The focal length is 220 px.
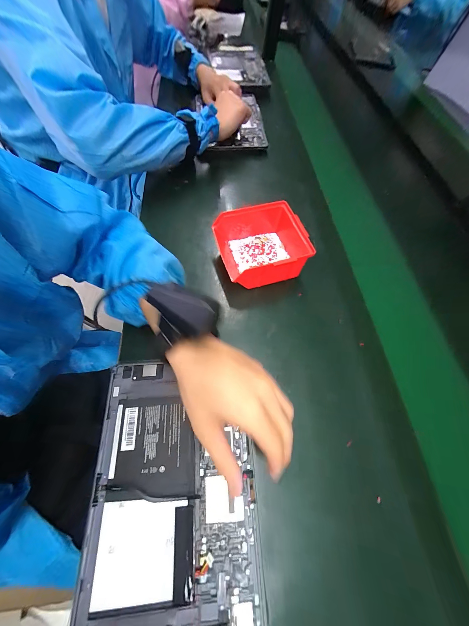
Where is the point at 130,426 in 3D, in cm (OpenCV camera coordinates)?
(-12.1, 13.1, 25.0)

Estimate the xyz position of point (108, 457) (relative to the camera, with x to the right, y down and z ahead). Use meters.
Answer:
(-0.138, 0.159, 0.237)

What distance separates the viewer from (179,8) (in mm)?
751

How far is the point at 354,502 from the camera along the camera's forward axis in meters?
0.26

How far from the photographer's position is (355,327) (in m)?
0.35

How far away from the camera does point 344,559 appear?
0.774ft

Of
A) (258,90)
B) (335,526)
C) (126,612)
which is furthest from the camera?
(258,90)

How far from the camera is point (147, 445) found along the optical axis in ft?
0.79

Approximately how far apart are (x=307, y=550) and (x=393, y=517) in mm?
106

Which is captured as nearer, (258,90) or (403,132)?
(258,90)

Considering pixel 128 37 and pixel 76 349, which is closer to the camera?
pixel 76 349

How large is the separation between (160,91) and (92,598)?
48.44 inches

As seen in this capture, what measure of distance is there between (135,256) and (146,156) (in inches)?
9.88

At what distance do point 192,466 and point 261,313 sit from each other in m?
0.22

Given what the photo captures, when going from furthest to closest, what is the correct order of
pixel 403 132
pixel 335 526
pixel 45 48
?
pixel 403 132, pixel 45 48, pixel 335 526

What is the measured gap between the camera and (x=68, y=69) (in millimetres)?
303

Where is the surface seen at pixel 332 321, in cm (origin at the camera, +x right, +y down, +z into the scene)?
(16.2, 1.4, 35.5)

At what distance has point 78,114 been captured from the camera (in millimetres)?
325

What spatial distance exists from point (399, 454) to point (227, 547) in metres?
0.23

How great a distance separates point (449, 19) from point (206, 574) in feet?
7.76

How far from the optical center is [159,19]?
57.1 centimetres

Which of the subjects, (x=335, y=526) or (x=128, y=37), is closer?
(x=335, y=526)

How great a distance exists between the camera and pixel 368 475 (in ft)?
0.88
